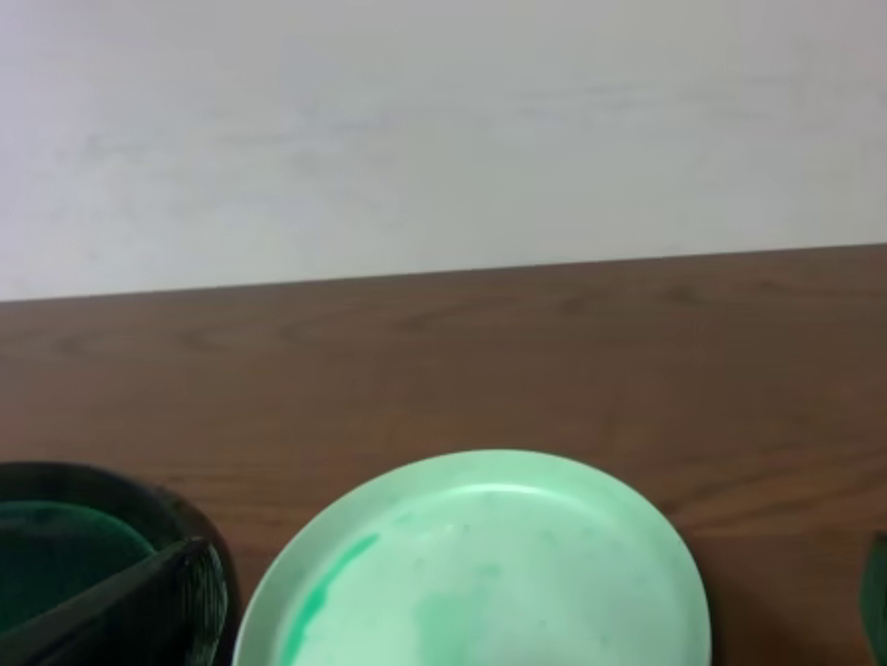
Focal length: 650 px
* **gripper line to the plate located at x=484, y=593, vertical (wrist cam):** Down 15 centimetres
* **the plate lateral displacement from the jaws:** Left 2 centimetres
